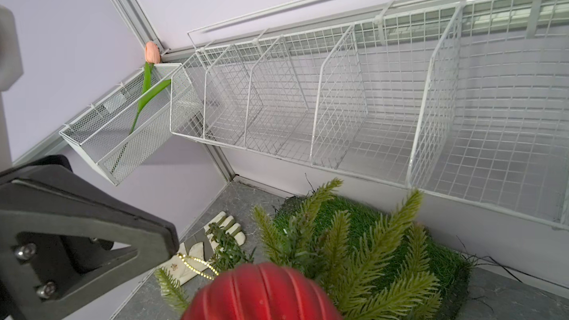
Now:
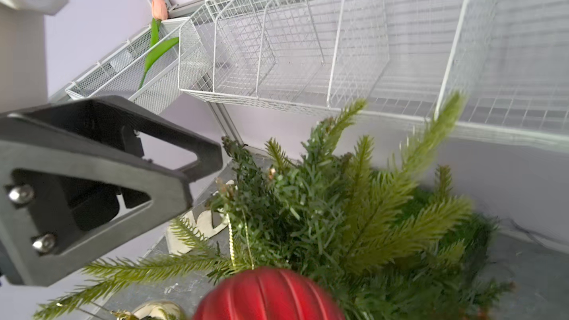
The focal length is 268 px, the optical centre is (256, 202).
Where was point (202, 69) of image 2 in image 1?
[194, 109]
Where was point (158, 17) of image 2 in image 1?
[151, 61]
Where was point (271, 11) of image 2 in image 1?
[257, 63]
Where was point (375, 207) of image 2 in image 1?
[352, 281]
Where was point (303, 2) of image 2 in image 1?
[286, 57]
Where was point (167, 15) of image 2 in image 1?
[159, 59]
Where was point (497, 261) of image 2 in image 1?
[478, 298]
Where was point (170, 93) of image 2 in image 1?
[163, 134]
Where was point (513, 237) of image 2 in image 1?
[492, 272]
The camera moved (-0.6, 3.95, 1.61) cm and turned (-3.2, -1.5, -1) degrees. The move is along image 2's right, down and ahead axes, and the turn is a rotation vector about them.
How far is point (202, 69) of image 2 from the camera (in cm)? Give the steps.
Same point in image 1: (194, 109)
Lens distortion: small, but non-square pixels can throw off triangulation
Depth ≈ 59.6 cm
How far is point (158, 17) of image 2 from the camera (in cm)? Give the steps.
Same point in image 1: (151, 61)
Lens distortion: small, but non-square pixels can throw off triangulation
Depth ≈ 60.7 cm
